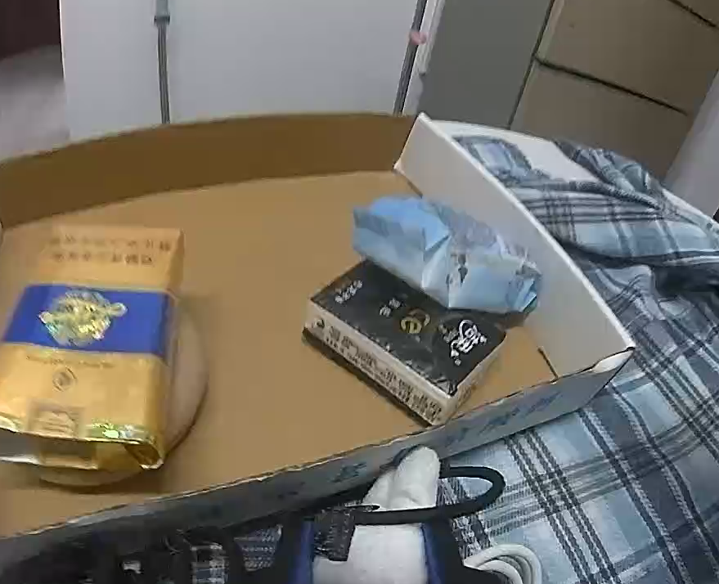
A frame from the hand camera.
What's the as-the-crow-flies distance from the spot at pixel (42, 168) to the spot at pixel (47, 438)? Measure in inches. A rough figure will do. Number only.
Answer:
6
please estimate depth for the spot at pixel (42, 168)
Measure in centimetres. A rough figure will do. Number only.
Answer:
20
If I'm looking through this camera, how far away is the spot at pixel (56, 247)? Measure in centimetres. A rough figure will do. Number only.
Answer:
15
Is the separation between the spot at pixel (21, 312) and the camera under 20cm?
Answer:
Yes.
